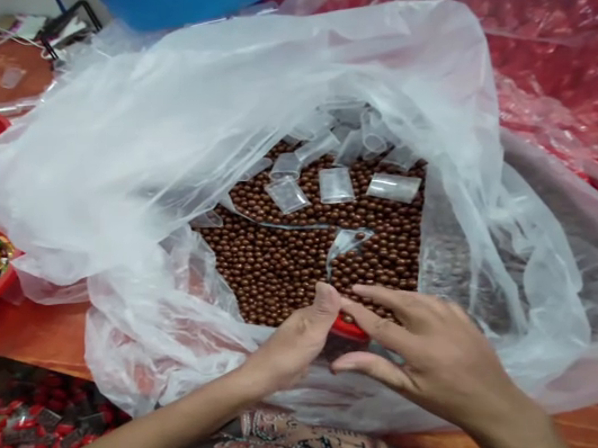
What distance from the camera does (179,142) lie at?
1.101ft

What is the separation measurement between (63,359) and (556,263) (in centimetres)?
55.2

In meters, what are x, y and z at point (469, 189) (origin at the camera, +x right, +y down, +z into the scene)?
(0.153, -0.037, 0.378)

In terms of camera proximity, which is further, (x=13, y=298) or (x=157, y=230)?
(x=13, y=298)

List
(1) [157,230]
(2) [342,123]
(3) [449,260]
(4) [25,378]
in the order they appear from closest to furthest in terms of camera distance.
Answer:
1. (1) [157,230]
2. (3) [449,260]
3. (2) [342,123]
4. (4) [25,378]

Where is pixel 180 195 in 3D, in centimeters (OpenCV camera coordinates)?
(-11.8, -3.7, 34.6)

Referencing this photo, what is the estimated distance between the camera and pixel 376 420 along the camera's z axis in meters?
0.329

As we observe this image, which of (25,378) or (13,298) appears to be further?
(25,378)

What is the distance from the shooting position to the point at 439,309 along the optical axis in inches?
10.57

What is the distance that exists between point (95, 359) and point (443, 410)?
0.304 meters

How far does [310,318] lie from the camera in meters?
0.257

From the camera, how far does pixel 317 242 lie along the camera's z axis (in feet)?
1.464

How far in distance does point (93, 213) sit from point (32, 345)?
29.0cm

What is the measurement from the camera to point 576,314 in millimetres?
323

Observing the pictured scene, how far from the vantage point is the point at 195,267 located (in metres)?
0.417

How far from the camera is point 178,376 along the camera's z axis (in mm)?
327

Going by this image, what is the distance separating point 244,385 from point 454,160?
331 mm

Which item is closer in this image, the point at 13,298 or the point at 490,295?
the point at 490,295

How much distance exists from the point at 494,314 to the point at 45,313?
53.9 centimetres

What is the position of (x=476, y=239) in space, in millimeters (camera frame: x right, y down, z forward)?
(162, 24, 369)

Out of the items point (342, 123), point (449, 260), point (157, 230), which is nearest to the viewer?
point (157, 230)

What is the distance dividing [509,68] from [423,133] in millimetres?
302

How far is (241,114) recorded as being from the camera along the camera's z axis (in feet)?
1.204
